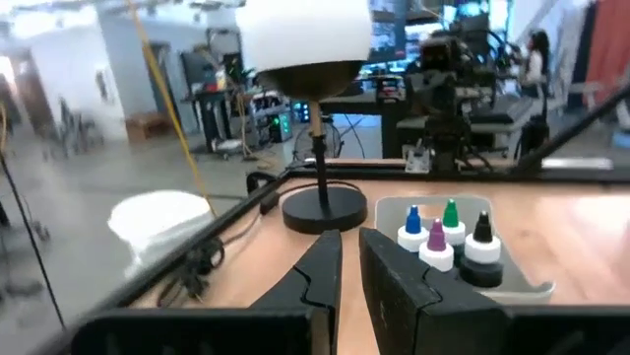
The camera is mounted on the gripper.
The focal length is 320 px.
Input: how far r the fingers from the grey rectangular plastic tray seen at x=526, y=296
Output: 202 mm
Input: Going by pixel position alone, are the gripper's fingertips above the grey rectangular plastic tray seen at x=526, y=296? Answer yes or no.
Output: Yes
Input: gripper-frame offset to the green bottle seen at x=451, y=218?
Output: 115 mm right; 80 mm down; 173 mm forward
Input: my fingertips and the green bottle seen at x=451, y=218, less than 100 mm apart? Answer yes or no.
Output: No
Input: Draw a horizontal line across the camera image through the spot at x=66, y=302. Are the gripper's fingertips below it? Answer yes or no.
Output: No
